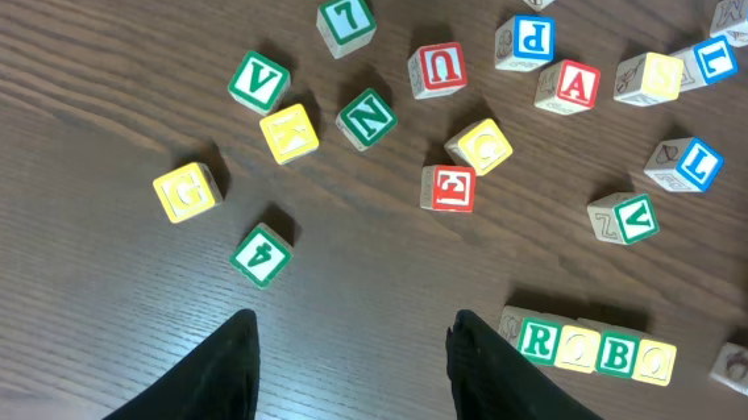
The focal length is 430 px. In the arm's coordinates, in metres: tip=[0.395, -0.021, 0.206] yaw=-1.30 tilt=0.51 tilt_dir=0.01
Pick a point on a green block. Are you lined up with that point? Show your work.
Green block: pixel (261, 257)
Spot straight below the gripper: (307, 240)
Offset right in the picture: about -0.030 m
Offset up in the picture: about -0.007 m
Picture right, in the arm's axes = (cos(yaw), sin(yaw)) = (cos(-1.30), sin(-1.30)) = (0.267, -0.964)
Picture up, in the arm's axes = (-sin(yaw), cos(yaw)) = (0.964, 0.267)
Move = offset right * picture right + offset up * picture up = -0.030 * (0.267, -0.964) + (-0.007) * (0.964, 0.267) = (-0.015, 0.027) m
Goal = tip + move = (0.395, -0.021) + (-0.015, 0.027) = (0.380, 0.006) m
Distance to move = sqrt((-0.015)^2 + 0.027^2) = 0.031 m
Lined up (within 0.02 m)? 0.031 >= 0.02, so no
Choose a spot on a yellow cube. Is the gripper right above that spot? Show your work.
Yellow cube: pixel (287, 128)
Spot straight below the gripper: (307, 240)
Offset right in the picture: about -0.015 m
Offset up in the picture: about 0.075 m
Picture right, in the arm's axes = (cos(yaw), sin(yaw)) = (cos(-1.30), sin(-1.30)) = (0.267, -0.964)
Picture up, in the arm's axes = (-sin(yaw), cos(yaw)) = (0.964, 0.267)
Move = offset right * picture right + offset up * picture up = -0.015 * (0.267, -0.964) + 0.075 * (0.964, 0.267) = (0.068, 0.034) m
Goal = tip + move = (0.395, -0.021) + (0.068, 0.034) = (0.463, 0.013) m
Distance to move = sqrt(0.068^2 + 0.034^2) = 0.076 m
Lined up (within 0.02 m)? 0.076 >= 0.02, so no
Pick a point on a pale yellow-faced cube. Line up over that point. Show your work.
Pale yellow-faced cube: pixel (477, 148)
Spot straight below the gripper: (307, 240)
Offset right in the picture: about 0.113 m
Offset up in the picture: about 0.065 m
Picture right, in the arm's axes = (cos(yaw), sin(yaw)) = (cos(-1.30), sin(-1.30)) = (0.267, -0.964)
Picture up, in the arm's axes = (-sin(yaw), cos(yaw)) = (0.964, 0.267)
Move = offset right * picture right + offset up * picture up = 0.113 * (0.267, -0.964) + 0.065 * (0.964, 0.267) = (0.093, -0.092) m
Goal = tip + move = (0.395, -0.021) + (0.093, -0.092) = (0.488, -0.113) m
Distance to move = sqrt(0.093^2 + (-0.092)^2) = 0.131 m
Lined up already (within 0.02 m)? 0.131 >= 0.02, so no
